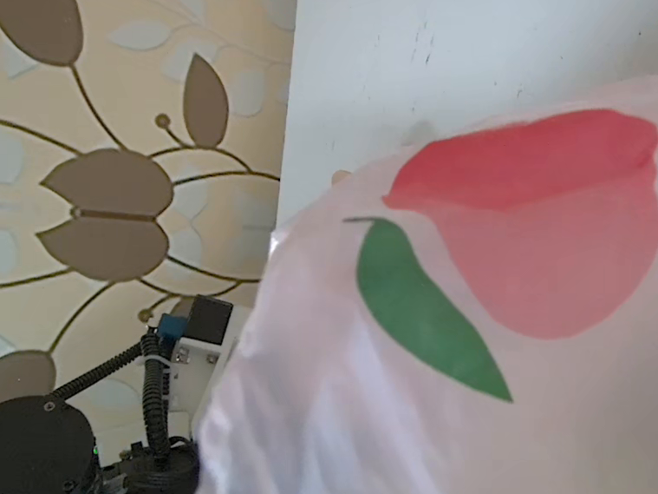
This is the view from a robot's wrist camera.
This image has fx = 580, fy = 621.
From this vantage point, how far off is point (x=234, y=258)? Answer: 0.893 meters from the camera.
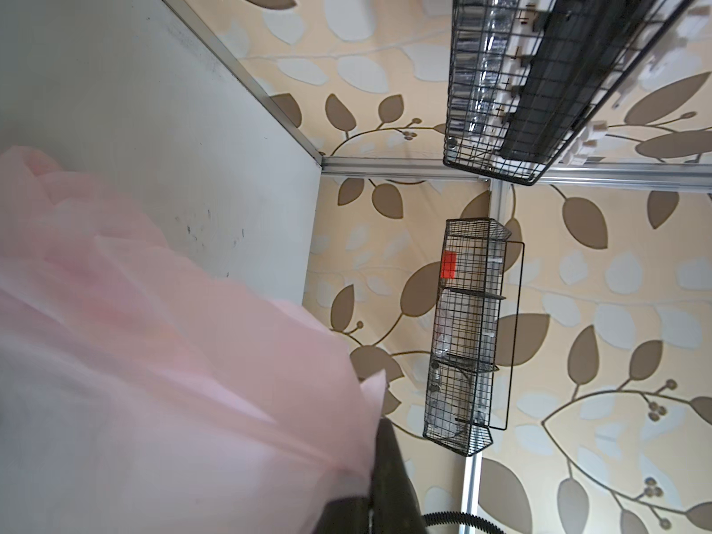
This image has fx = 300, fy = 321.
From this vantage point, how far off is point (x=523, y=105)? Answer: 0.198 meters from the camera.
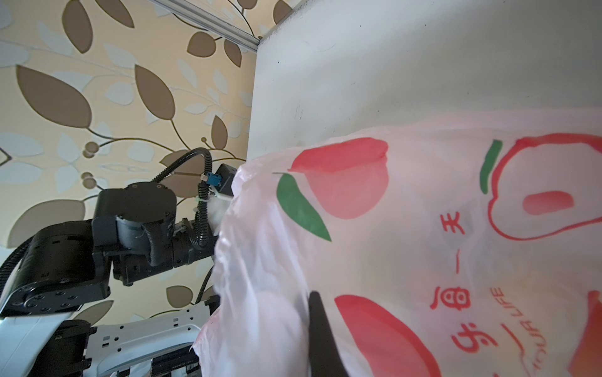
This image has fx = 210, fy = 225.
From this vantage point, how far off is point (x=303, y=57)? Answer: 0.492 meters from the camera.
